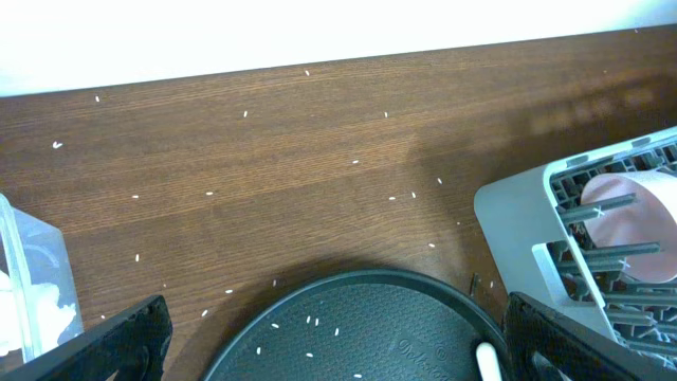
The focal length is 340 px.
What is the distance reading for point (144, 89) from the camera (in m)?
0.364

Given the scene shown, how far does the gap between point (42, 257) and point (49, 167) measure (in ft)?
0.362

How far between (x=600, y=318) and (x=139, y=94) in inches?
19.53

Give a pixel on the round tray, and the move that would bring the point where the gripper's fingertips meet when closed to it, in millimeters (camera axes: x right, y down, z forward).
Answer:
[402, 316], offset (66, 97, 260)

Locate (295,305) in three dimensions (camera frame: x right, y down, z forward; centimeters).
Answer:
(-4.3, 11.1, 33.3)

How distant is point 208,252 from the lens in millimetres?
335

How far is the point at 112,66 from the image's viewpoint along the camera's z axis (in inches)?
13.19

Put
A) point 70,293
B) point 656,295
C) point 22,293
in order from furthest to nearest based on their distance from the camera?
point 656,295 > point 70,293 > point 22,293

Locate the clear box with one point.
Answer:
[31, 296]

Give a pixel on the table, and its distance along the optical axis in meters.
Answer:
(316, 159), 0.388 meters

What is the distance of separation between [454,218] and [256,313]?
0.244 metres

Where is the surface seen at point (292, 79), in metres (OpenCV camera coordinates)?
(-0.056, -0.132, 0.408)

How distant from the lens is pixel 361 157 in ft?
1.315

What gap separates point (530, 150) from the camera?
46.2 centimetres

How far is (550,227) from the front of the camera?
32.5 cm

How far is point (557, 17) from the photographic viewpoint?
491 millimetres

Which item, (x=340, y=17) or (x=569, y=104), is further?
(x=569, y=104)

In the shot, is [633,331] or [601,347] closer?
[601,347]

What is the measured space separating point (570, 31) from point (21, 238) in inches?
28.49

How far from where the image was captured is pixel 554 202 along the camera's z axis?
1.055 feet
